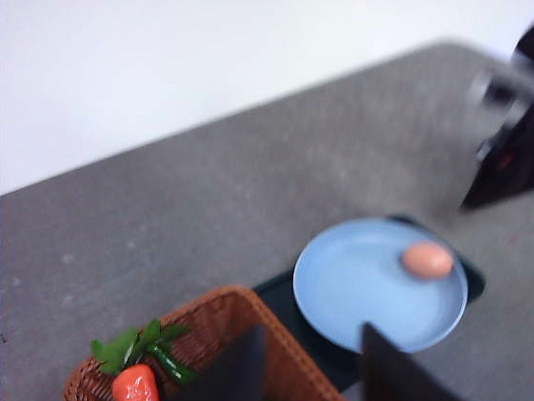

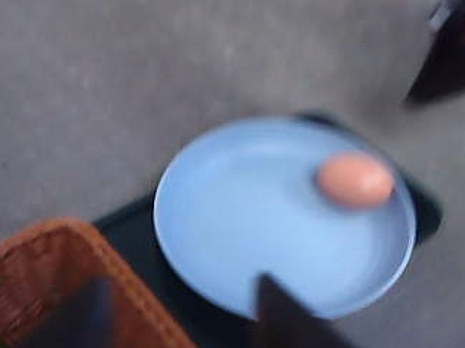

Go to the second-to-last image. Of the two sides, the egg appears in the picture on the right.
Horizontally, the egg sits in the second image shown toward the right.
